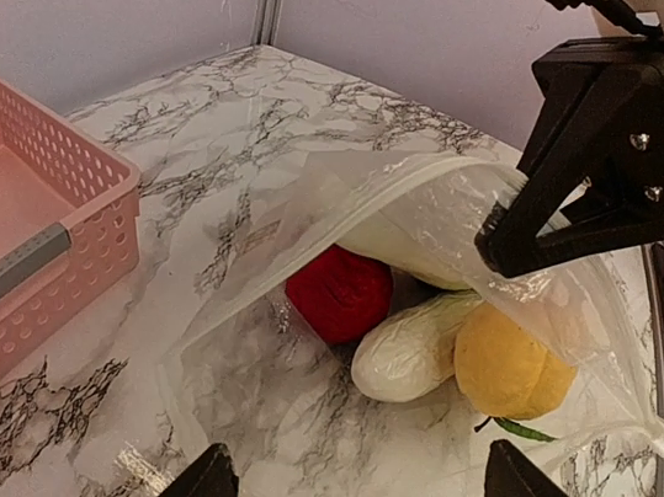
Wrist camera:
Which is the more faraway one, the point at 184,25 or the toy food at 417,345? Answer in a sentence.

Out of the point at 184,25 and the toy food at 417,345, the one further from the camera is the point at 184,25.

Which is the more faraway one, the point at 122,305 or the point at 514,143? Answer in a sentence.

Out of the point at 122,305 and the point at 514,143, the one further from the camera is the point at 514,143.

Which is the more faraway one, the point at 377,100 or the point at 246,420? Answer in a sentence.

Out of the point at 377,100 and the point at 246,420, the one further from the camera is the point at 377,100.

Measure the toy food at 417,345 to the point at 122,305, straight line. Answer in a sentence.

The estimated distance from the point at 122,305 to the toy food at 417,345 is 19.9 centimeters.

